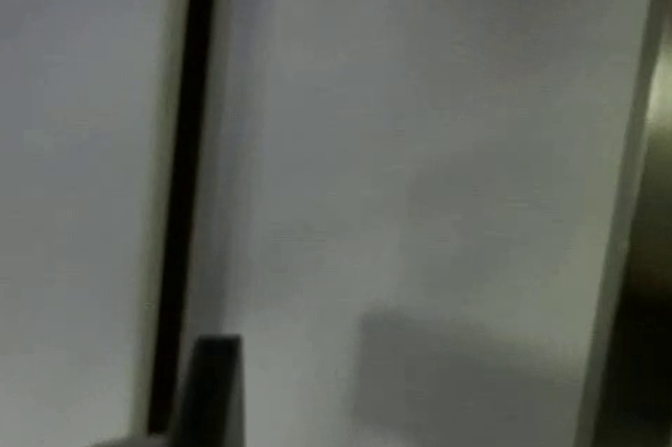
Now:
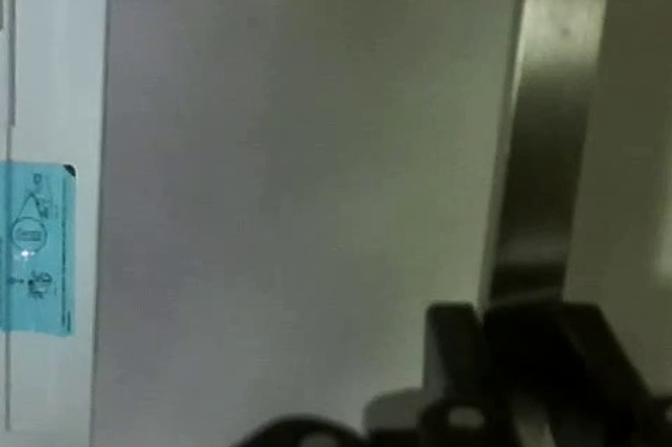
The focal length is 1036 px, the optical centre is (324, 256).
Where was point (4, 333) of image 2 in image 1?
out of view
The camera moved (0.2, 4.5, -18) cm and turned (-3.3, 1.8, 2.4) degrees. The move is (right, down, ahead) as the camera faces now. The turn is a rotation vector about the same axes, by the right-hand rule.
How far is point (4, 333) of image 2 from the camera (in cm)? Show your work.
Same point in image 1: out of view, so can't triangulate
Depth by eye ≈ 55.9 cm
